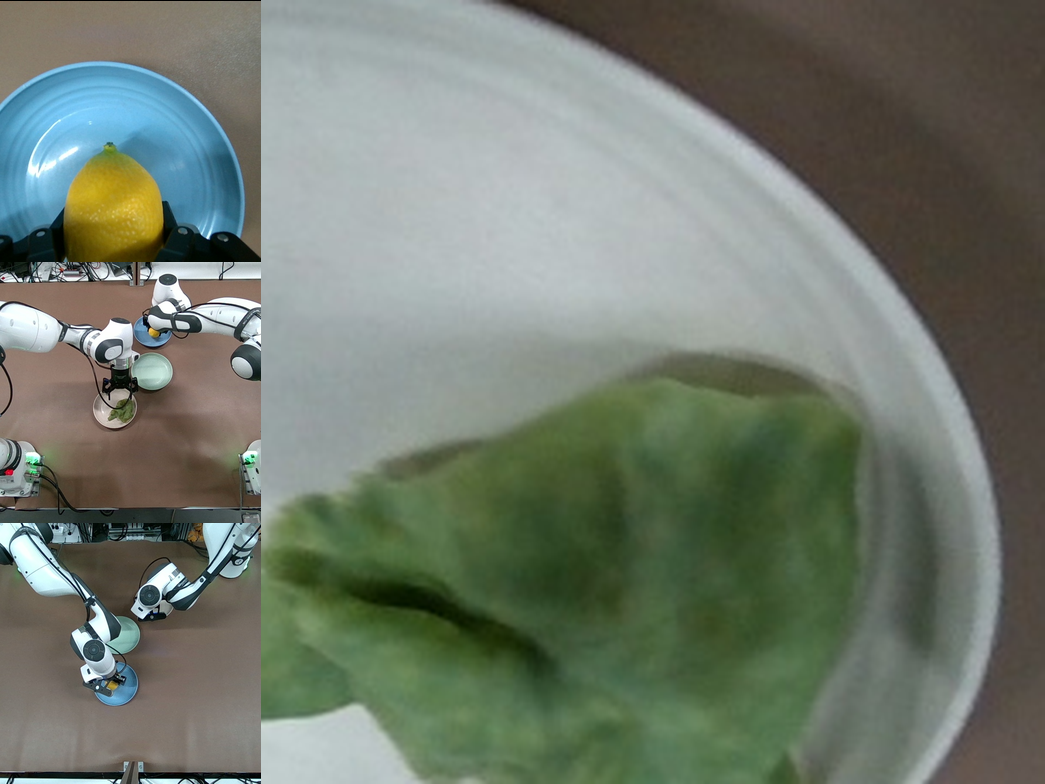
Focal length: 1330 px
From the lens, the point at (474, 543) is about 18.7 centimetres away.
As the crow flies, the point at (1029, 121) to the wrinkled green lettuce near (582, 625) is 9.1 centimetres.
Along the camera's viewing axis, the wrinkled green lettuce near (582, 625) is 19.2 centimetres out.
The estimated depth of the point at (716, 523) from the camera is 18.0 centimetres.
